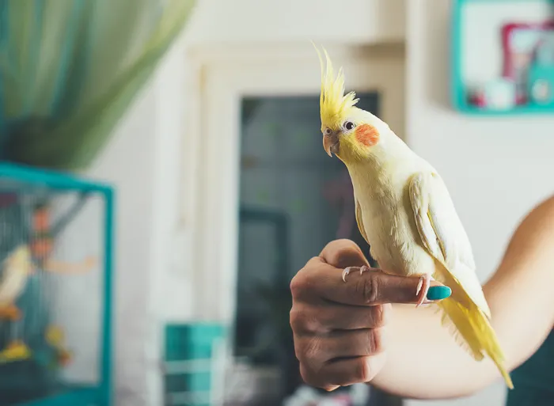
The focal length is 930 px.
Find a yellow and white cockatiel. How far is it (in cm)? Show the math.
Position in the image: (407, 214)
Endpoints: (317, 52), (512, 387)
Apparent size = sqrt((512 - 317)^2 + (387 - 52)^2) = 388 px
Actual size ≈ 25.5 cm
Depth = focal length * actual size / apparent size = 930 * 25.5 / 388 = 61.1 cm
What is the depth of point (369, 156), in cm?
60.1
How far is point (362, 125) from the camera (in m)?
0.596
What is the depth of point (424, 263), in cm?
61.5
